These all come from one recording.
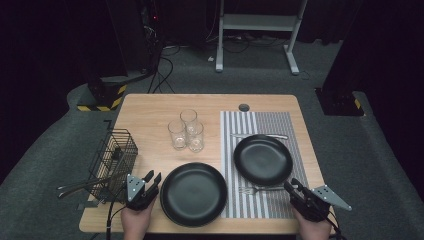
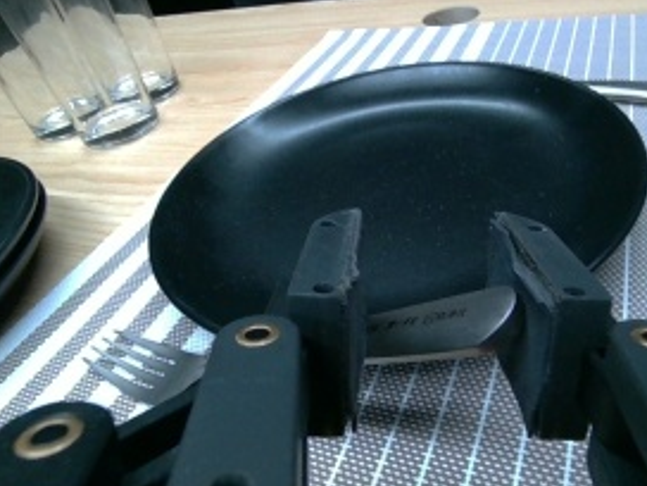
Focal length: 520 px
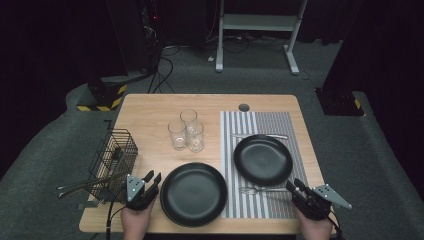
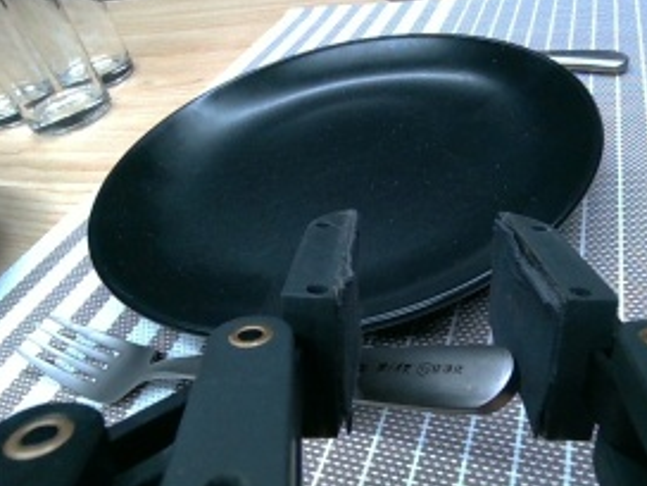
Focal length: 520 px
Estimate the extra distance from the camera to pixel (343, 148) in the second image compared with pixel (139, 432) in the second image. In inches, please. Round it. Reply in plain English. Around 8 in, I think.
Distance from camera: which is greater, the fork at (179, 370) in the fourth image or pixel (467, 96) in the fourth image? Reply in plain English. My answer is pixel (467, 96) in the fourth image.
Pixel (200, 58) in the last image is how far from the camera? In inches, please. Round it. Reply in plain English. Close to 17 in.
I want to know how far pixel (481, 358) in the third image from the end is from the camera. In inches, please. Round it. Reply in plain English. I'd estimate 7 in.
